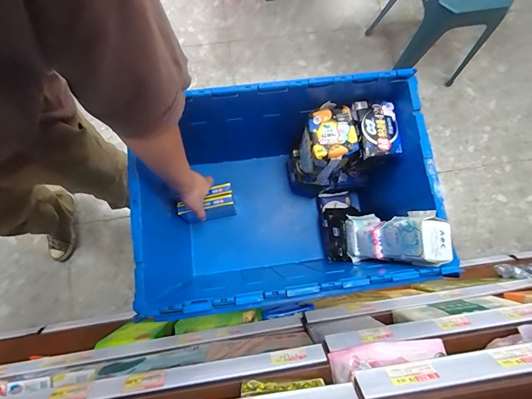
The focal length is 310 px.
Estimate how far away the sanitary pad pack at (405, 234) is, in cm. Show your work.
Opposite edges: (346, 241), (451, 237)
Real size ≈ 22.4 cm
Size in the image = √((451 - 346)² + (241 - 237)²) = 105 px
Depth = focal length × real size / size in the image = 310 × 22.4 / 105 = 66.1 cm
